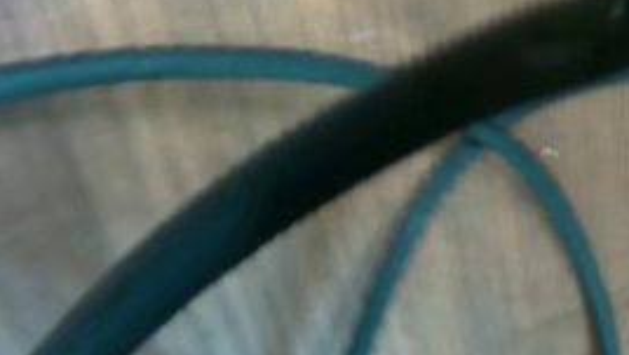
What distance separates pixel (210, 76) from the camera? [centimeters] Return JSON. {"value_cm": 11.4}
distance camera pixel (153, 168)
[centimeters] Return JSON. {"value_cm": 11.6}
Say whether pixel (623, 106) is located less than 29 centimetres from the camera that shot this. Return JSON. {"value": true}
